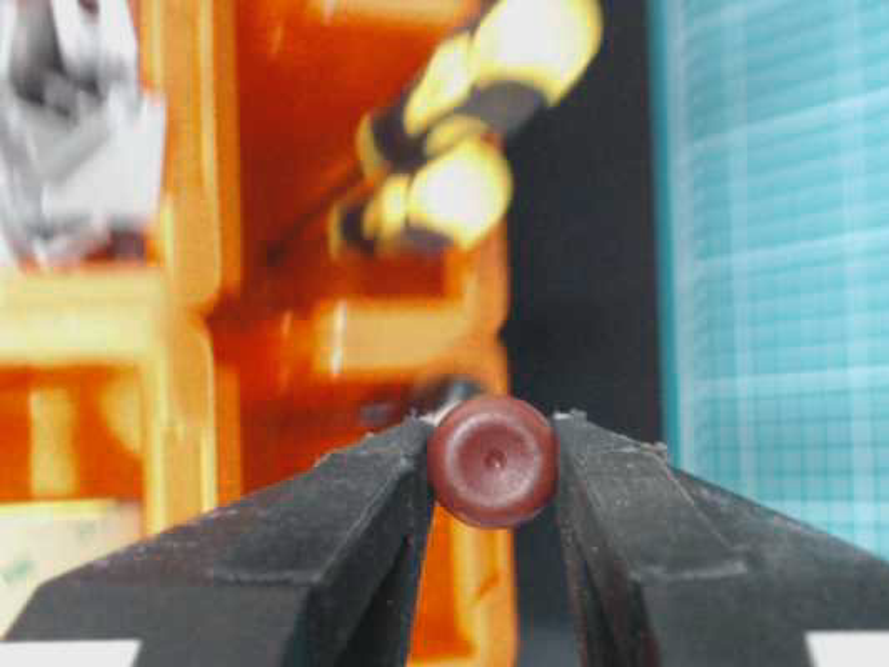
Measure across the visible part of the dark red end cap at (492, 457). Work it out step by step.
Actual span ≈ 1.8 cm
Edges: (492, 397), (492, 529)
Span in the image = 529 - 397 = 132 px
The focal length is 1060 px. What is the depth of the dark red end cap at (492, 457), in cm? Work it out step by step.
Depth = focal length · actual span / span in the image = 1060 · 1.8 / 132 = 14.5 cm
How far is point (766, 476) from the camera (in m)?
0.43
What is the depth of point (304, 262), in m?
0.43
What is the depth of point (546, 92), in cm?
26.9
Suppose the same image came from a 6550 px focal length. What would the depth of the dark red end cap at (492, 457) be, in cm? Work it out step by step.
Depth = focal length · actual span / span in the image = 6550 · 1.8 / 132 = 89.3 cm
